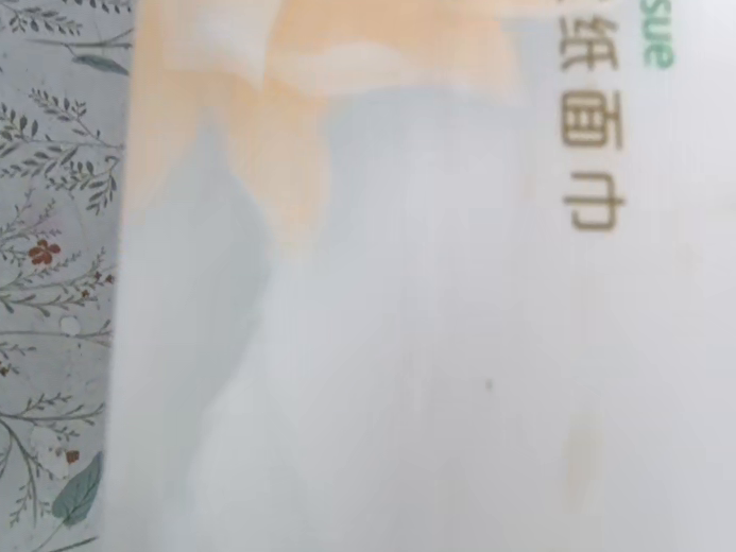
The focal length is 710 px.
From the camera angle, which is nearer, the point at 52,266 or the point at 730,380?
the point at 730,380

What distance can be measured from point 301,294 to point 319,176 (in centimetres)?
1.1

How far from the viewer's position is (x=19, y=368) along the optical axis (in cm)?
37.9

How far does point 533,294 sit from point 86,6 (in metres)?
0.450

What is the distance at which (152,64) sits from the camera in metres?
0.076

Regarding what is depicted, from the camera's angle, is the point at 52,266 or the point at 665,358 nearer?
the point at 665,358

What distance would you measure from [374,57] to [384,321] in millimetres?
25

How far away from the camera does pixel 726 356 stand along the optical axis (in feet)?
0.202

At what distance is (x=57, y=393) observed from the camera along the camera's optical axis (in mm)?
373

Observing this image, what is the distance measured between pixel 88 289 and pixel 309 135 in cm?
34.5

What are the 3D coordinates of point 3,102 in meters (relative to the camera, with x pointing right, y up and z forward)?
(-0.196, 0.091, 0.434)

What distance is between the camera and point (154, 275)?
0.236 feet

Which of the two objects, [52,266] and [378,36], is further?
[52,266]

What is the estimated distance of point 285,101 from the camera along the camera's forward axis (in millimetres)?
72

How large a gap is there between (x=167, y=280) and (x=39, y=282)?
35.2 cm

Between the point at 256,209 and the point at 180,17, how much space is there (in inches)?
0.84

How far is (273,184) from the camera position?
0.071 m

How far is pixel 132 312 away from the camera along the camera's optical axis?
7.2cm

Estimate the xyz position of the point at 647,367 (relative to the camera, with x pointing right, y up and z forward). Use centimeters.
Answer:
(2.6, -0.8, 6.2)

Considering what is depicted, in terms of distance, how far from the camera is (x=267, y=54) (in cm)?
7.4

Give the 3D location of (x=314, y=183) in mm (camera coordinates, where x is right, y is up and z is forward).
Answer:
(-5, 8, 70)
